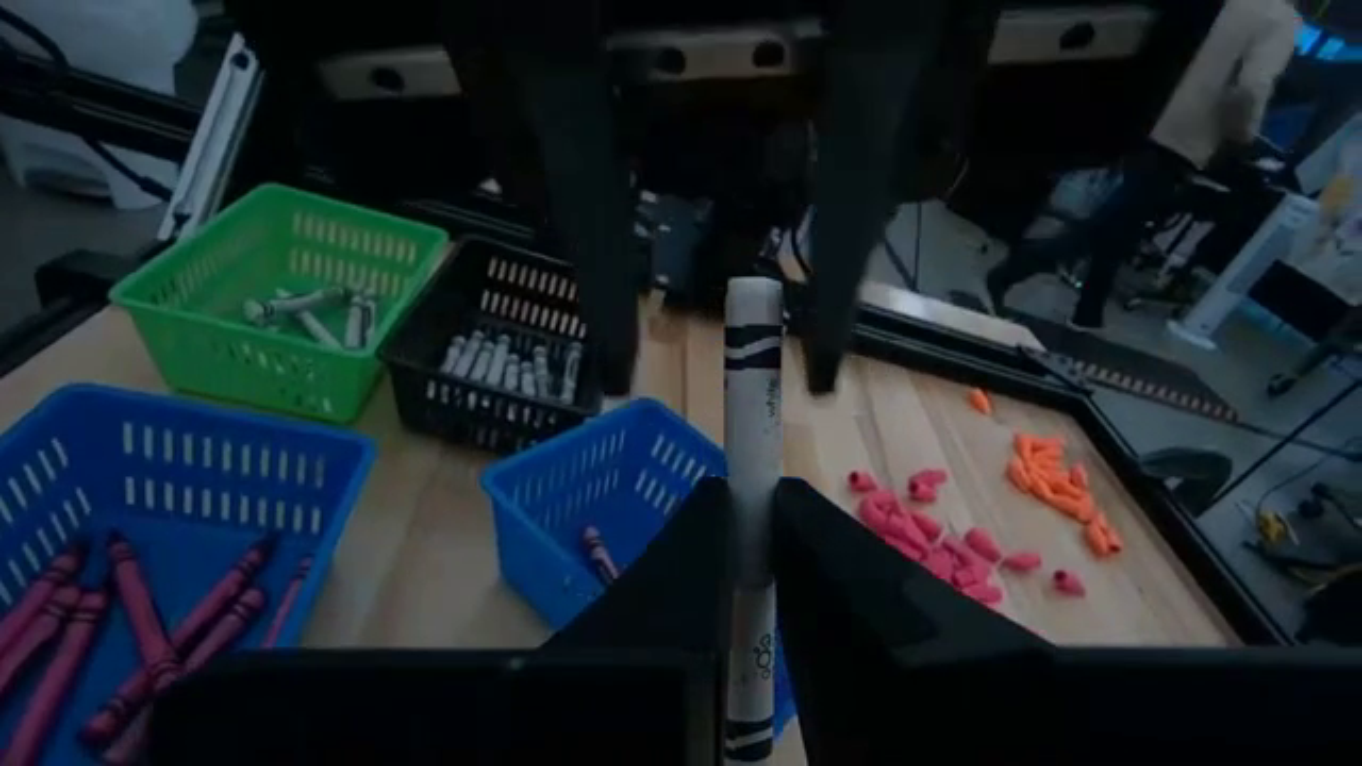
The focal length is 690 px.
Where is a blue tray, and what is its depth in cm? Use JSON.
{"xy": [607, 477], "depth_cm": 36.3}
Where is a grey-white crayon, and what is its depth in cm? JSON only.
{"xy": [754, 294], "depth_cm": 10.9}
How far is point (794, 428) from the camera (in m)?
0.49
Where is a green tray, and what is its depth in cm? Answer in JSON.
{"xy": [290, 241], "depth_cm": 43.5}
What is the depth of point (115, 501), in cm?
27.4
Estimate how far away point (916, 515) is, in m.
0.44
